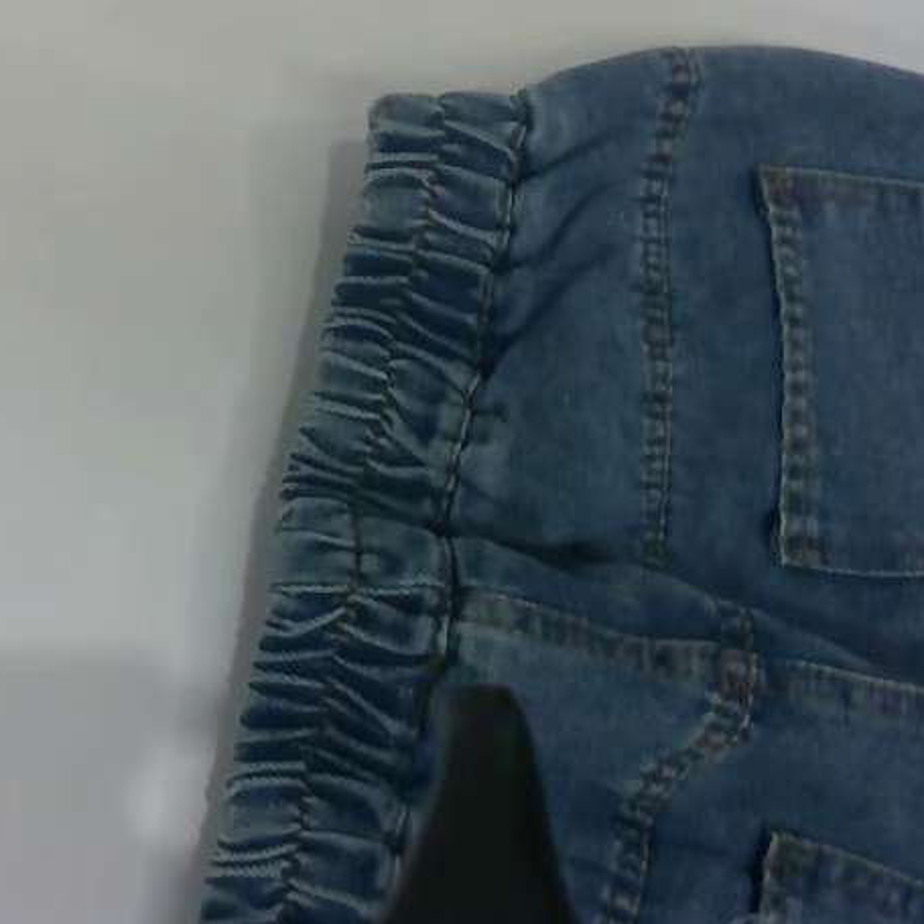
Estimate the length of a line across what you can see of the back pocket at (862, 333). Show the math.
True size ~ 11.7 cm
Edge pixels: (862, 177), (862, 573)
Size in the image = 573 - 177 = 396 px
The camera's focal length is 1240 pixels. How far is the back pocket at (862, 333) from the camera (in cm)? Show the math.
Depth = focal length * true size / size in the image = 1240 * 11.7 / 396 = 36.6 cm
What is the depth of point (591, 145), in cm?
32.6
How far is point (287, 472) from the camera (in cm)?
28.9
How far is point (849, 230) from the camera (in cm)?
36.1
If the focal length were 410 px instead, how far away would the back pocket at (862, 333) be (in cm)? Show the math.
Depth = focal length * true size / size in the image = 410 * 11.7 / 396 = 12.1 cm
